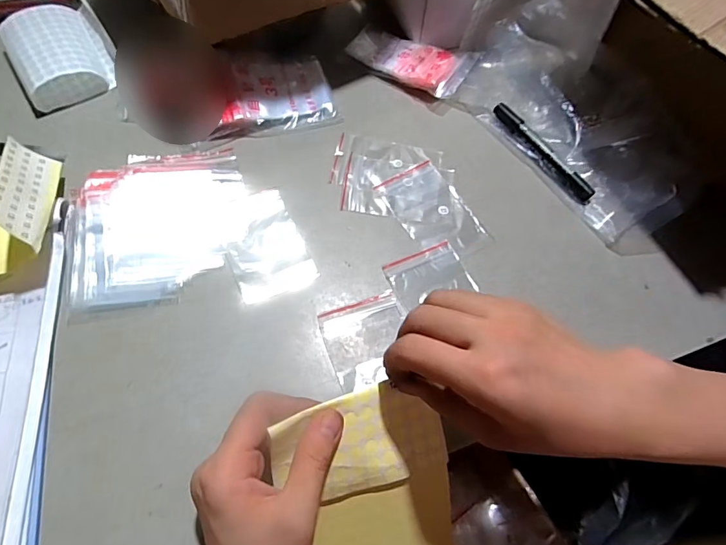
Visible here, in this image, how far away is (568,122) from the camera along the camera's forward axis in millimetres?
467

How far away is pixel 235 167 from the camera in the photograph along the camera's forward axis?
419mm

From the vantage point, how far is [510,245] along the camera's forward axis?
413mm

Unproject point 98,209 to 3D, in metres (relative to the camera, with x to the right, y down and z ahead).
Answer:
(-0.237, -0.056, 0.372)

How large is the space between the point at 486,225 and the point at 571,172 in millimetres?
105

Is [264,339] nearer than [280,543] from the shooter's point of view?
No

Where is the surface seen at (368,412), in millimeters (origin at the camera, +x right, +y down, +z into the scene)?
(3, 92, 290)

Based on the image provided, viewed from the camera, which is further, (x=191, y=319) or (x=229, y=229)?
(x=229, y=229)

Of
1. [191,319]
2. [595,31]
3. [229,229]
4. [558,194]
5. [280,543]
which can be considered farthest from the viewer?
[595,31]

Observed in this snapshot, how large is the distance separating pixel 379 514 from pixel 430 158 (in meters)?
0.326

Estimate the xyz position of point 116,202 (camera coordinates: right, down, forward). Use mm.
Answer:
(-223, -63, 375)

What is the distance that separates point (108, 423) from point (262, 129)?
0.307m

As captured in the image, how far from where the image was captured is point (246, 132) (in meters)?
0.444

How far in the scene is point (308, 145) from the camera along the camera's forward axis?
1.478ft

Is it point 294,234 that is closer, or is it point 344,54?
point 294,234

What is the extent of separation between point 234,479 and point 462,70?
1.494 feet

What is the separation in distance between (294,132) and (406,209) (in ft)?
0.483

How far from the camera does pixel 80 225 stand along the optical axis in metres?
0.373

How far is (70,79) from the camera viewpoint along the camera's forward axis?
1.477 ft

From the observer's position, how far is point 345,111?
0.473m

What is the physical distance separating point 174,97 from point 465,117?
0.314 m

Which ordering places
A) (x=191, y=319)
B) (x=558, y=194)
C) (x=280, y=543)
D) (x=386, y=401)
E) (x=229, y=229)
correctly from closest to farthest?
(x=280, y=543) → (x=386, y=401) → (x=191, y=319) → (x=229, y=229) → (x=558, y=194)

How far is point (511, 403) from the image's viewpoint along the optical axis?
0.753ft
